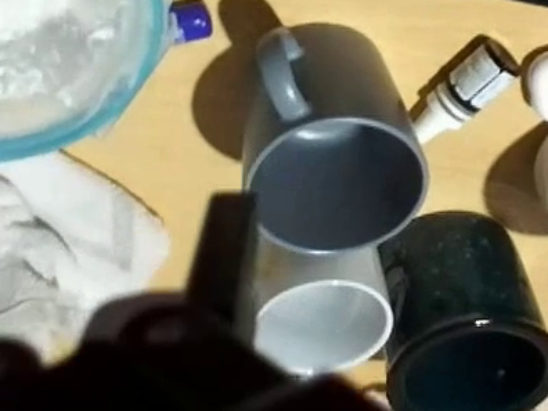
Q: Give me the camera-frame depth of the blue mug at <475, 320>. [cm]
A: roughly 56.4 cm
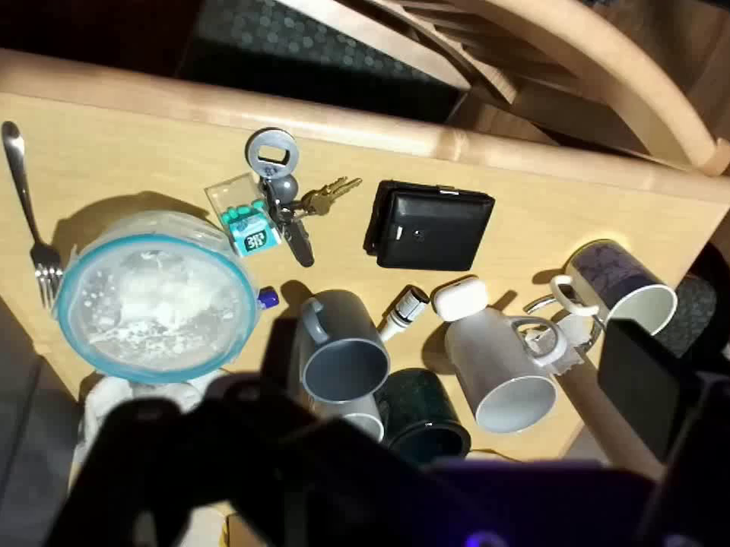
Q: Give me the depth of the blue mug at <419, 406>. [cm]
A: roughly 64.8 cm
